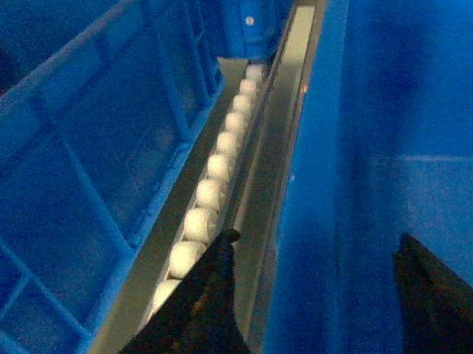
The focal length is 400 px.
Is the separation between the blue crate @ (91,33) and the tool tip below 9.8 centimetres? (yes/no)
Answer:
no
